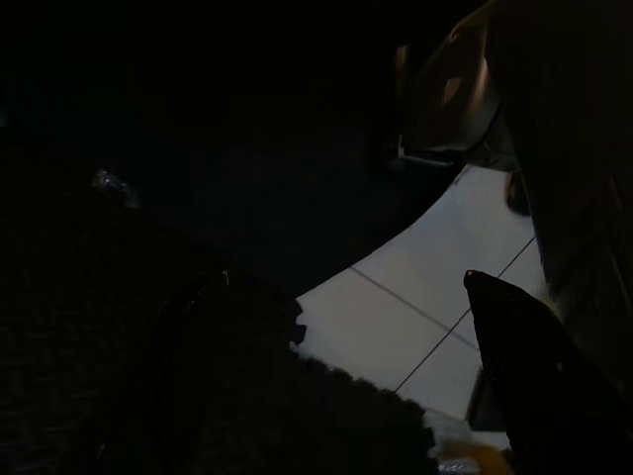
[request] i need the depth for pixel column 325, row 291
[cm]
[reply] Close to 63.3 cm.
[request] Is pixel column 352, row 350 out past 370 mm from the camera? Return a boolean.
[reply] True
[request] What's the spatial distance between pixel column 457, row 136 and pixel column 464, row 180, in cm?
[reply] Looks like 36.0 cm.
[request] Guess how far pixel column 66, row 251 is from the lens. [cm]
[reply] It's roughly 40.3 cm from the lens.
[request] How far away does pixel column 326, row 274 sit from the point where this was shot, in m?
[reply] About 0.619 m from the camera.
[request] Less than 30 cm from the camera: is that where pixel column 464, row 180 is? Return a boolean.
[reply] False
